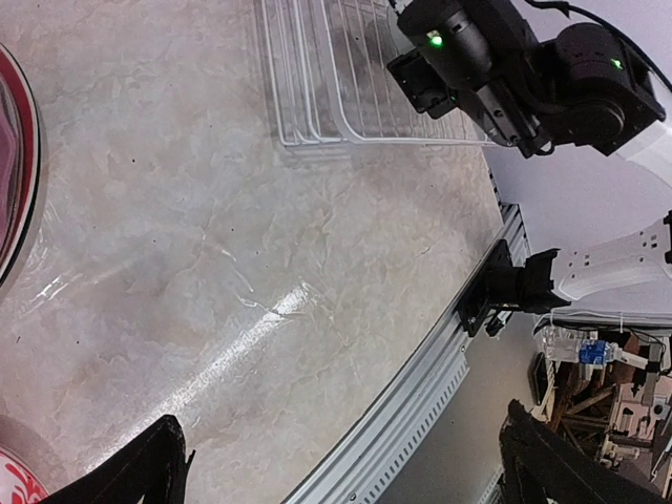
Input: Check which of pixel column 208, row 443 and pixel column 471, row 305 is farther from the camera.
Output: Pixel column 471, row 305
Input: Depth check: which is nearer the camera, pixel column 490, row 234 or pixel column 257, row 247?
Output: Pixel column 257, row 247
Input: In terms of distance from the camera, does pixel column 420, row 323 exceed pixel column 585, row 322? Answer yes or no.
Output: No
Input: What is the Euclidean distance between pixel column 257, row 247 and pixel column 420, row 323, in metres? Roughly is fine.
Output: 0.26 m
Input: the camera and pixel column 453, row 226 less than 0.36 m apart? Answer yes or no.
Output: No
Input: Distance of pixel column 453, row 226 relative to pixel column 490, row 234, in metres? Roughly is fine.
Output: 0.13 m
